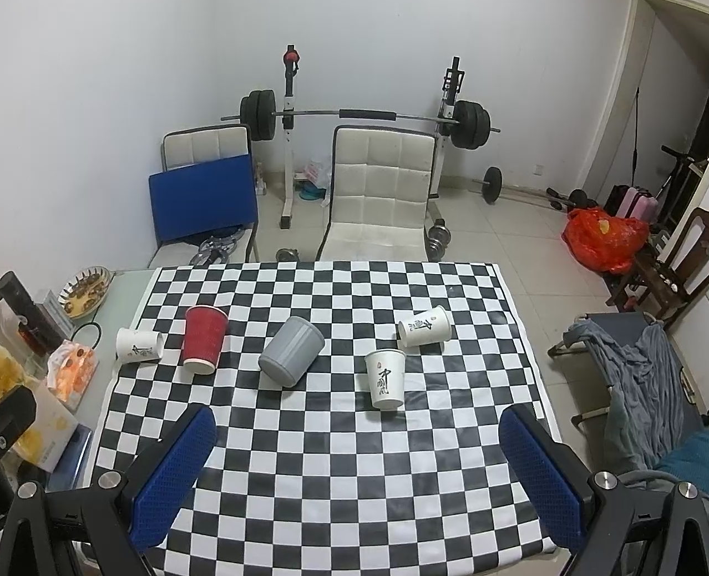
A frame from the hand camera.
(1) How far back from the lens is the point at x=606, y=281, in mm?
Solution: About 2019 mm
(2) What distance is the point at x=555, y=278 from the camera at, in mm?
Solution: About 1995 mm
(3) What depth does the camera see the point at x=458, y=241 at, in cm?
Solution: About 217.4 cm
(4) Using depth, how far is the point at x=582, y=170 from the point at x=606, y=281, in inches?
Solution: About 47.4 in
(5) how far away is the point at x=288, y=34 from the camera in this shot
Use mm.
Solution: About 1762 mm
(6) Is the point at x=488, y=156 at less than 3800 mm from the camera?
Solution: Yes
